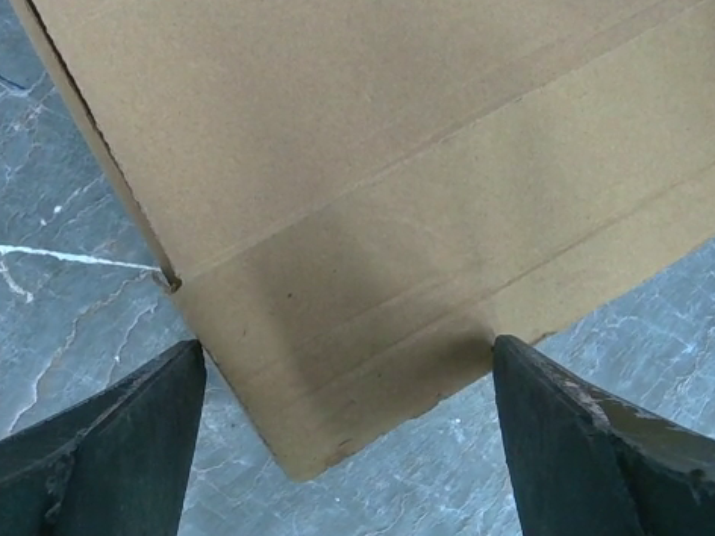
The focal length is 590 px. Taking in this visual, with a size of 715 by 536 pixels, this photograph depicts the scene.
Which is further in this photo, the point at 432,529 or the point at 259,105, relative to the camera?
the point at 432,529

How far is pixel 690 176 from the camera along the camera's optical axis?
0.542 ft

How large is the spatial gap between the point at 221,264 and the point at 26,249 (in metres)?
0.11

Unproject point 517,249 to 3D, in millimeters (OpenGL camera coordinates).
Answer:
(43, 5, -158)

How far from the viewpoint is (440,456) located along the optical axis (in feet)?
0.79

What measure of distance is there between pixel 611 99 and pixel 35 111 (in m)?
0.20

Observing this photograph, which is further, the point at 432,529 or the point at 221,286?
the point at 432,529

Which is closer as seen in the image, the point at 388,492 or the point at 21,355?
the point at 21,355

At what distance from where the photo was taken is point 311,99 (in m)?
0.15

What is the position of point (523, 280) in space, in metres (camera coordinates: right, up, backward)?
(0.044, -0.003, -0.158)

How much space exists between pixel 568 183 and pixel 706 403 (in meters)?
0.16

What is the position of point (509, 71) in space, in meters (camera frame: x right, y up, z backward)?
(0.041, 0.053, -0.160)

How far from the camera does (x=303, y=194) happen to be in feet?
0.50

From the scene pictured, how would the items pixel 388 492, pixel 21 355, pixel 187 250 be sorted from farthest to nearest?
pixel 388 492
pixel 21 355
pixel 187 250

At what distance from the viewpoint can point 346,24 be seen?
0.16 metres

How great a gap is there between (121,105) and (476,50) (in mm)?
94

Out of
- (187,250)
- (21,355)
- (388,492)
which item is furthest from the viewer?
(388,492)

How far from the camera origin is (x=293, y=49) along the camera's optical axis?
155mm

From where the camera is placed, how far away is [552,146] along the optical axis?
0.526 ft

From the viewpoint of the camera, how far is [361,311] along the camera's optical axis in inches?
6.01

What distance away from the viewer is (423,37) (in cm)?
15.9

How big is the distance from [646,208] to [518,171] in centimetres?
3.8

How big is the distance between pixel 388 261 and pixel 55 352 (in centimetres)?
14.2
